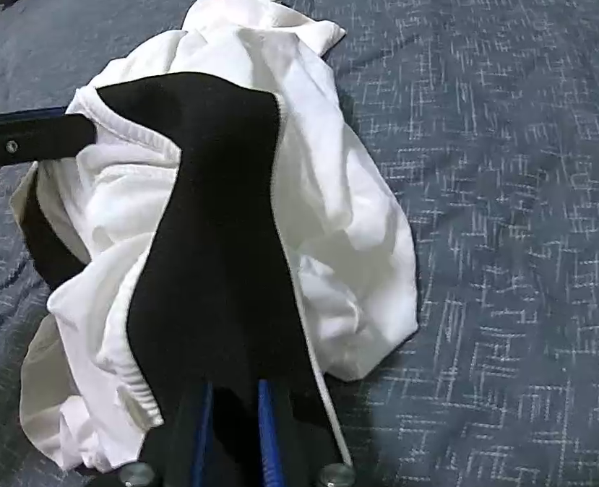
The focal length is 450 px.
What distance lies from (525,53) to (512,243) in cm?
15.2

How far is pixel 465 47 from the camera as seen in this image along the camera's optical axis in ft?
0.879

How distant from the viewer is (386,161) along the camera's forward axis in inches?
9.24

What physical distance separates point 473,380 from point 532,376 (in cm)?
2.5

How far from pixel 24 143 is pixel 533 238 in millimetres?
222

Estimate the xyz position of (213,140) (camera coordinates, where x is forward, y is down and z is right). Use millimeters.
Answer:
(144, -35, -28)

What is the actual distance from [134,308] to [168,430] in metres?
0.045

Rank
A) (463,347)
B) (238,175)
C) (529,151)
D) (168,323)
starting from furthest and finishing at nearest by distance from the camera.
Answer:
(529,151), (463,347), (238,175), (168,323)

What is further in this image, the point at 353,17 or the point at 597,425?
the point at 353,17

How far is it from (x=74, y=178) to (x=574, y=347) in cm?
21.8

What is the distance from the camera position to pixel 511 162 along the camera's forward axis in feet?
0.696

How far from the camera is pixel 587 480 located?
0.400ft

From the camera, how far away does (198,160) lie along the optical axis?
5.40 inches

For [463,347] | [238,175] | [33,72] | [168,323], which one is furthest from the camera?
[33,72]

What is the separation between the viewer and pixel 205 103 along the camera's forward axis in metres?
0.156

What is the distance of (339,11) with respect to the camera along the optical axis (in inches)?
12.94

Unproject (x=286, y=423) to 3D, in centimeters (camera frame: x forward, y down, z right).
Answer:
(9.3, 4.0, -0.2)

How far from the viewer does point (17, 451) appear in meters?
0.191

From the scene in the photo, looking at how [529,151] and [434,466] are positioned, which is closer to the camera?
[434,466]

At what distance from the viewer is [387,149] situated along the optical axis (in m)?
0.238

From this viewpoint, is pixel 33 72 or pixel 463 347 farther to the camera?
pixel 33 72

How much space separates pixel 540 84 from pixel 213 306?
0.240 metres

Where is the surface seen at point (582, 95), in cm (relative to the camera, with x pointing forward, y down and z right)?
(22.1, -9.2, 17.6)
